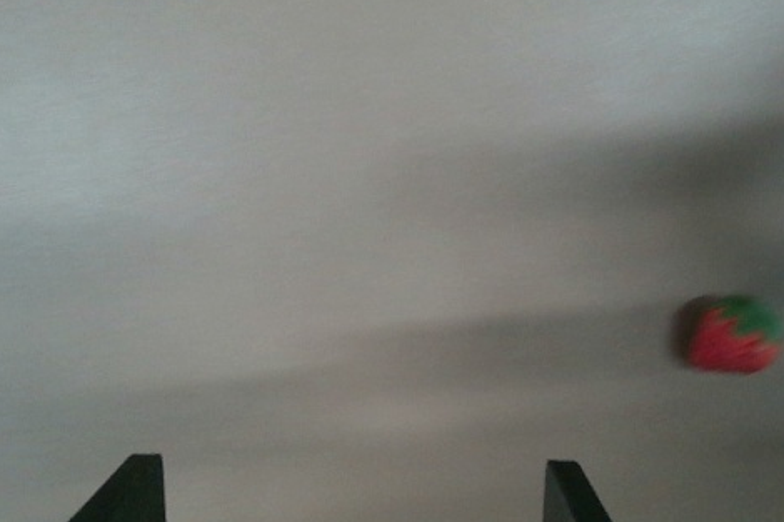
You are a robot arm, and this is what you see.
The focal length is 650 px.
Prompt: Need depth of the red strawberry at pixel [736, 337] from the camera.
Response: About 265 millimetres.

Prompt: Before the grasp: does the red strawberry at pixel [736, 337] fit within a 20 millimetres grip aperture? Return a boolean.
Response: False

